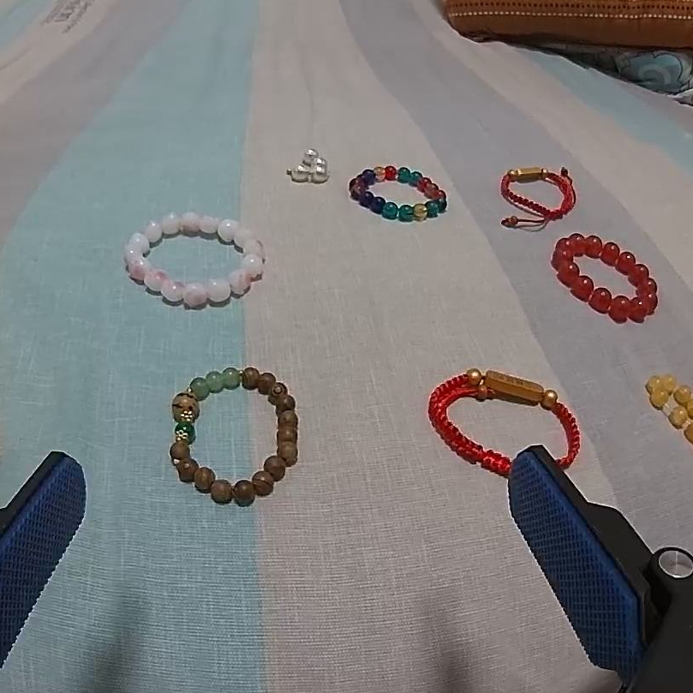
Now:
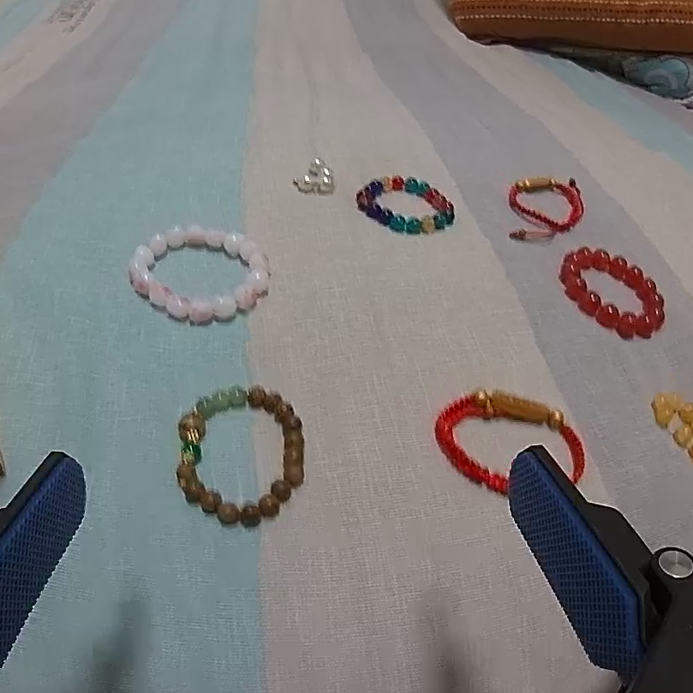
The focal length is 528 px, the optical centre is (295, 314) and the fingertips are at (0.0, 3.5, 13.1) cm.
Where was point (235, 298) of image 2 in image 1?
[229, 282]
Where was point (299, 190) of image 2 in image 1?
[293, 180]
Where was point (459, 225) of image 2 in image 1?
[451, 213]
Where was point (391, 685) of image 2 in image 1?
[389, 680]
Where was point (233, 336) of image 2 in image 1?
[230, 330]
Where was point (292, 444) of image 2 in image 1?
[286, 422]
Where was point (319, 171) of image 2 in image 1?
[312, 161]
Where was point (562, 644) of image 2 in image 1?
[561, 629]
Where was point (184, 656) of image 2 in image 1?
[183, 653]
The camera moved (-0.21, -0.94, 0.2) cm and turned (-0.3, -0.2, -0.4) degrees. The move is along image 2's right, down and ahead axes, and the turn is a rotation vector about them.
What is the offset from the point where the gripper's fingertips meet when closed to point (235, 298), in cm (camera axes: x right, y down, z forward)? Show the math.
Same point in image 1: (229, 282)
Lens distortion: too large to triangulate
Depth ≈ 26.5 cm
Right of the camera = (x − centre x) × depth ÷ focal length = (235 − 295) × 26.5 ÷ 528 = -3.0 cm
Down from the camera = (y − centre y) × depth ÷ focal length = (298 − 314) × 26.5 ÷ 528 = -0.8 cm
From the fingertips = (right, down, depth) − fingertips = (-3.0, -0.8, 26.5) − (0.0, 3.5, 13.1) = (-3.0, -4.3, 13.4) cm
Would closing now pinch that exact spot? no
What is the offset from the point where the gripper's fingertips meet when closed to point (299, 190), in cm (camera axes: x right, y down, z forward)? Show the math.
Same point in image 1: (293, 180)
Lens distortion: too large to triangulate
Depth ≈ 34.9 cm
Right of the camera = (x − centre x) × depth ÷ focal length = (299 − 295) × 34.9 ÷ 528 = 0.3 cm
Down from the camera = (y − centre y) × depth ÷ focal length = (190 − 314) × 34.9 ÷ 528 = -8.2 cm
From the fingertips = (right, down, depth) − fingertips = (0.3, -8.2, 34.9) − (0.0, 3.5, 13.1) = (0.3, -11.7, 21.8) cm
Would closing now pinch that exact spot? no
